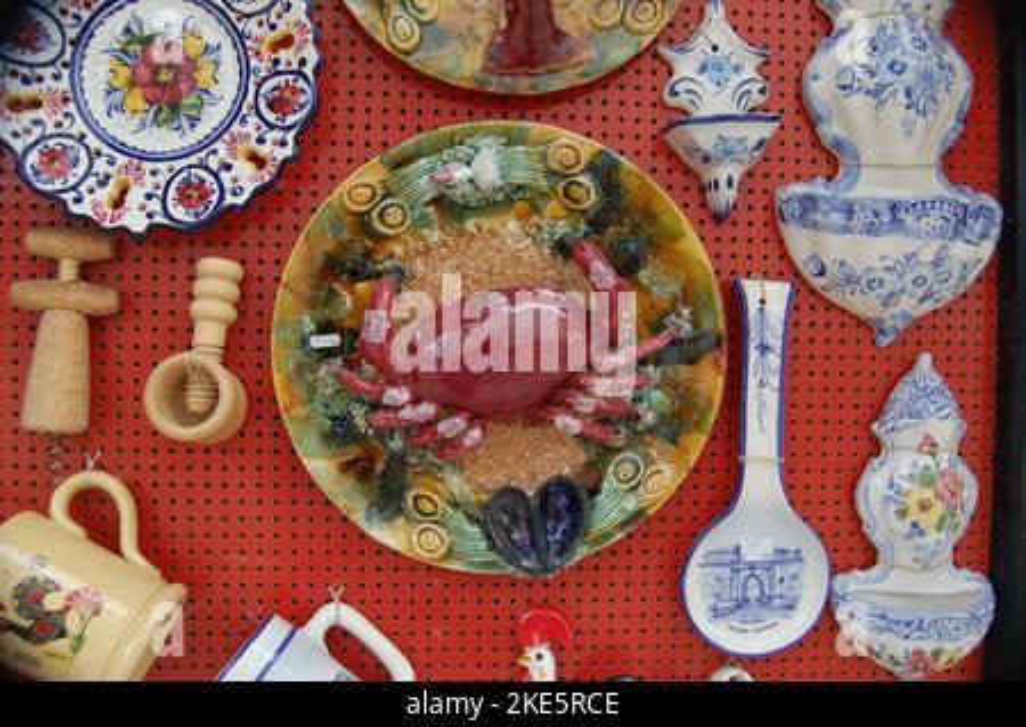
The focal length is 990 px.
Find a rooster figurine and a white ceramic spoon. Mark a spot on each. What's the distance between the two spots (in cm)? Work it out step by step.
Rooster figurine: at (541, 643), depth ≈ 64.5 cm
White ceramic spoon: at (760, 527), depth ≈ 66.6 cm
Difference in the image plane ≈ 16.4 cm
Depth difference = 66.6 - 64.5 = 2.1 cm
Total distance = sqrt(difference in the image plane^2 + depth difference^2) = sqrt(16.4^2 + 2.1^2) = 16.5 cm
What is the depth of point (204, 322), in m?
0.61
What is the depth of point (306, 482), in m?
0.65
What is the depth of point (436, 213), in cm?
63.0
